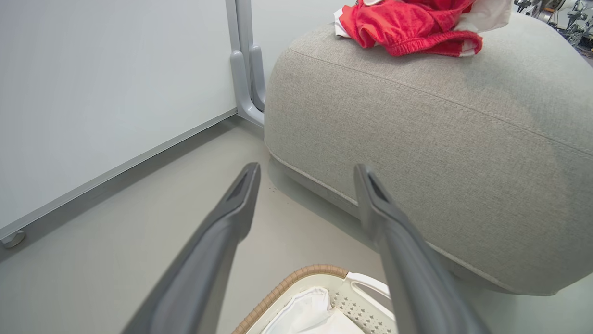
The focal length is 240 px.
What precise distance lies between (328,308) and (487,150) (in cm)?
28.2

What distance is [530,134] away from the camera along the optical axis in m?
0.246

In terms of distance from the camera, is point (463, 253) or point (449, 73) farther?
point (463, 253)

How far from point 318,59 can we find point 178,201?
1.413 ft

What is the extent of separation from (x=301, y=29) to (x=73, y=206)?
0.794 m

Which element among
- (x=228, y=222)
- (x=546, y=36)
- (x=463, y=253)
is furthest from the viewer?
(x=546, y=36)

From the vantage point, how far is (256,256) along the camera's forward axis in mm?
458

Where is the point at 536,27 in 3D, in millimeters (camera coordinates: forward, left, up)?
(499, -571, 332)

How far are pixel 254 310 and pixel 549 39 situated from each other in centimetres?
70.7

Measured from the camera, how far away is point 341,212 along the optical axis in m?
0.539

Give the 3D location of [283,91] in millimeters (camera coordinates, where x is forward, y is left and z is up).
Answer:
(398, 22, 130)

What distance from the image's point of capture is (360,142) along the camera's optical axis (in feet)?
1.125

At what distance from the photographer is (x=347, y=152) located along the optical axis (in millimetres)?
366

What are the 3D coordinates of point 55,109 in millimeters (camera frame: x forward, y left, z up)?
(369, 400, 94)

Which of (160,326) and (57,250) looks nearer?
(160,326)

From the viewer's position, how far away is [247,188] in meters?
0.087

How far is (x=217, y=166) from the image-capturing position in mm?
621

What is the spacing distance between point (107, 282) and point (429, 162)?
1.826 ft

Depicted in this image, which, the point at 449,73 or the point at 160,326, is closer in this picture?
the point at 160,326

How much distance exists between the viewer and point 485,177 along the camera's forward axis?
0.890ft

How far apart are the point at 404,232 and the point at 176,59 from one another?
0.571 meters

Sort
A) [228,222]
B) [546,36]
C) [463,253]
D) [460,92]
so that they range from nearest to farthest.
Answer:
[228,222] < [460,92] < [463,253] < [546,36]

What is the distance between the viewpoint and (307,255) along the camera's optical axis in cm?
46.7
